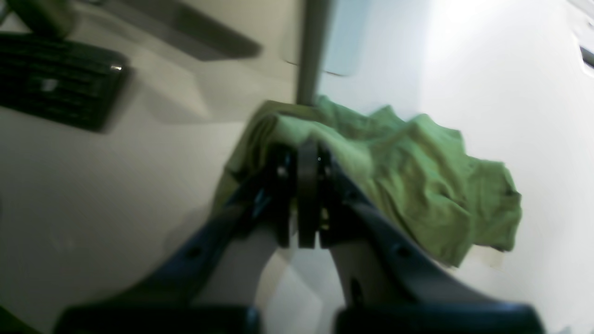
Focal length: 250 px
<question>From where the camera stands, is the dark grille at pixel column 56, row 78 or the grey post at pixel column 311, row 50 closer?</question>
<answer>grey post</answer>
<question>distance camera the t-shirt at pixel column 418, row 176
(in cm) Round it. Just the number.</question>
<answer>38</answer>
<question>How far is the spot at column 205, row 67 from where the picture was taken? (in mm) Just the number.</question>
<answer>448</answer>
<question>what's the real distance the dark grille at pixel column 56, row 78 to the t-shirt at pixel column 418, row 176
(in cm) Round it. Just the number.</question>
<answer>61</answer>
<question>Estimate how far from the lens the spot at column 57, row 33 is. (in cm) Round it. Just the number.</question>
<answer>43</answer>
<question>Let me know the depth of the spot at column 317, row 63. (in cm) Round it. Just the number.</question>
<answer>29</answer>
